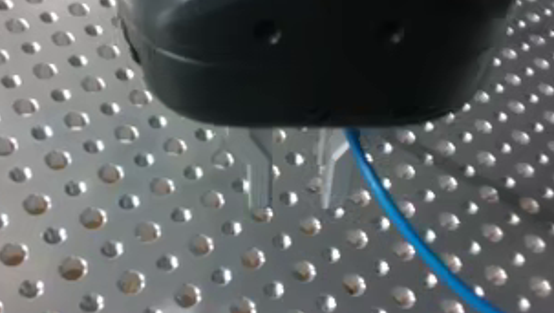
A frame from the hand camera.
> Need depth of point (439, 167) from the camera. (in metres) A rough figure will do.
0.26 metres
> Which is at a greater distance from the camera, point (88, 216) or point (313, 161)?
point (313, 161)
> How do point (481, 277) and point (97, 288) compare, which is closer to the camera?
point (97, 288)
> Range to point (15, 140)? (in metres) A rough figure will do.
0.21 metres
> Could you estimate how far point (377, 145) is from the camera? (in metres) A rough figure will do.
0.25 metres
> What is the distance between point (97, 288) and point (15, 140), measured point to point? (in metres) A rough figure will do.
0.07 metres
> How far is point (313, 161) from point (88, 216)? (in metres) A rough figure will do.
0.10 metres
